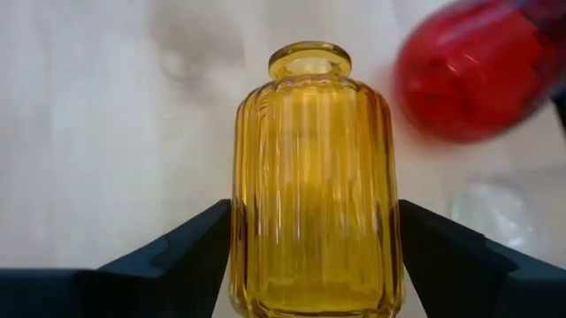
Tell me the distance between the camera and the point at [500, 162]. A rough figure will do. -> About 14 centimetres
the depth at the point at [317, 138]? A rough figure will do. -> About 8 centimetres
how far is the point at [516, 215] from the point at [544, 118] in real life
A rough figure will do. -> About 5 centimetres
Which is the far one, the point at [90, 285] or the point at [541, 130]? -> The point at [541, 130]
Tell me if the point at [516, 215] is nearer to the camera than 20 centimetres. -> Yes
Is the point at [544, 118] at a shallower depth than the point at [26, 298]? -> No
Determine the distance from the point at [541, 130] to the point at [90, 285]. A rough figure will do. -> About 19 centimetres
